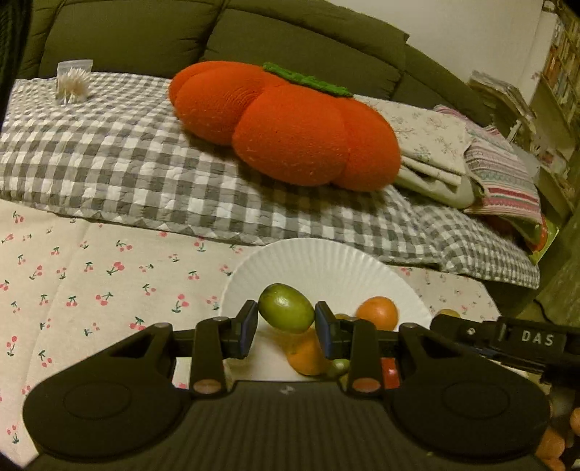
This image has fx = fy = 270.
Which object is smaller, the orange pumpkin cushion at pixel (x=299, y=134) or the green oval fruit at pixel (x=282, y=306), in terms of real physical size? the green oval fruit
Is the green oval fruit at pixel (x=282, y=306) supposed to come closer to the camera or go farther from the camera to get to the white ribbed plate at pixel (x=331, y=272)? farther
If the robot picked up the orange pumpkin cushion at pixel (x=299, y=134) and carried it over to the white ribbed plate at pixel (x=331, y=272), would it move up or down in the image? down
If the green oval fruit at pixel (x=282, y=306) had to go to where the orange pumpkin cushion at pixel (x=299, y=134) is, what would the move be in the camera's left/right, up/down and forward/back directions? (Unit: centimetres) right 1 cm, up 15 cm and forward 11 cm
